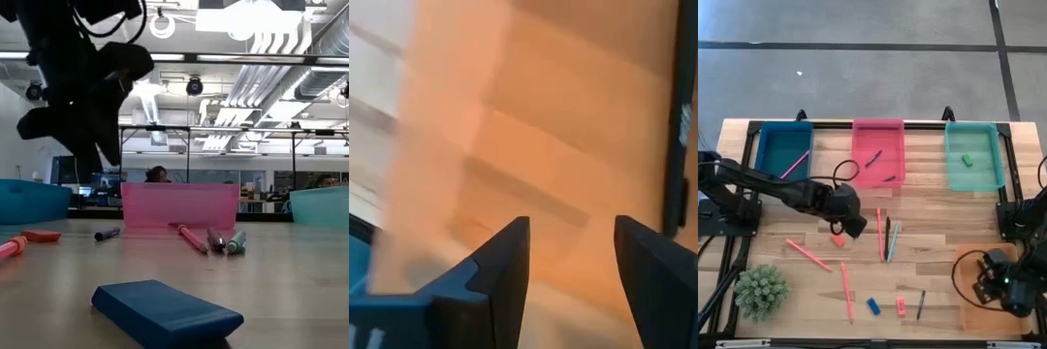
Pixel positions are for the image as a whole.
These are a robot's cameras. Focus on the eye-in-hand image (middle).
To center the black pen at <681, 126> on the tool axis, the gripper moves 2 inches right and 1 inch up.
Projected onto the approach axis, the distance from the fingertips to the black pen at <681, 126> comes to 2 inches.
